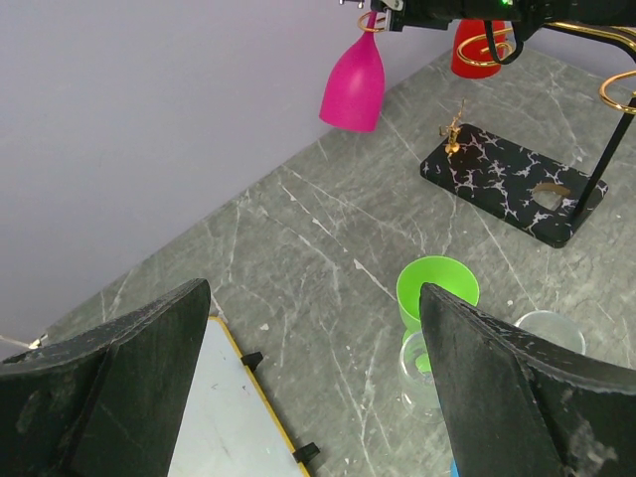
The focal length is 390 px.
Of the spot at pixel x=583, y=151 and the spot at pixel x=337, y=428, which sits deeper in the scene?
The spot at pixel x=583, y=151.
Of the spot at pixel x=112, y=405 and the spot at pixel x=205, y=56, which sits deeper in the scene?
The spot at pixel x=205, y=56.
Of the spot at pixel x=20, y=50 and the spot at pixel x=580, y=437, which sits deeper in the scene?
The spot at pixel x=20, y=50.
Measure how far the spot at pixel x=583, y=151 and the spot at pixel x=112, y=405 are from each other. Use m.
0.781 m.
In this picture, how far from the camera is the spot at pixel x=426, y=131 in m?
0.754 m.
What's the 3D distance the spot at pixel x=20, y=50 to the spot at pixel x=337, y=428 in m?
0.595 m.
